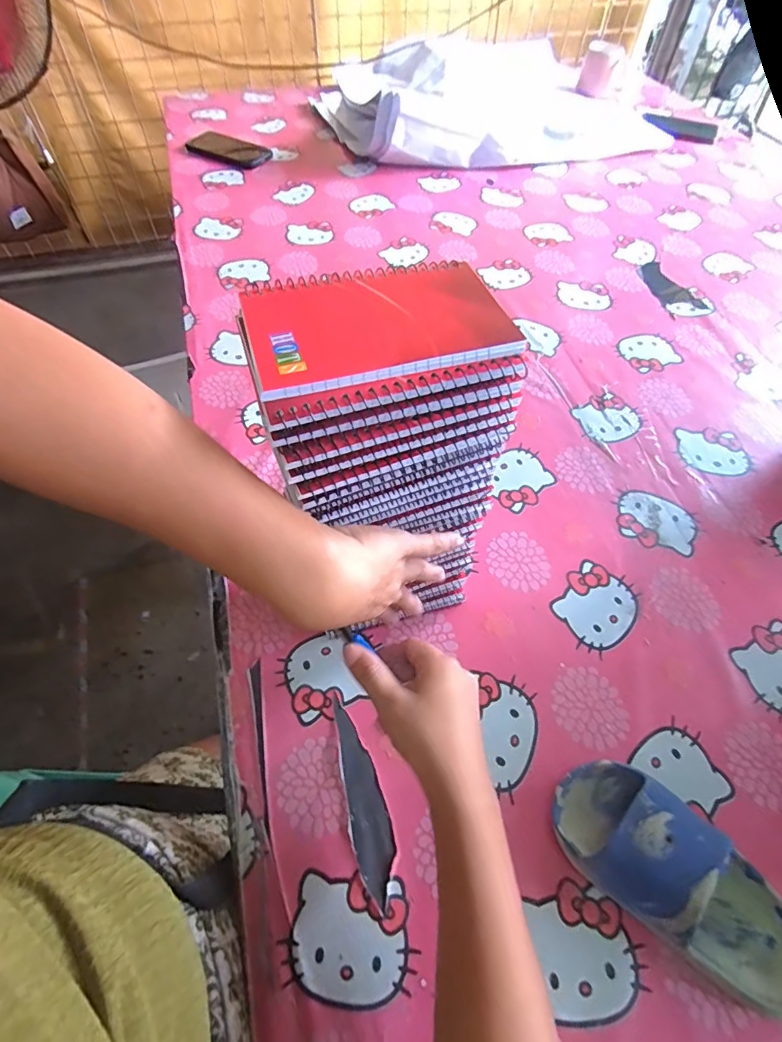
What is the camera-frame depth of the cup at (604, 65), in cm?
120.8
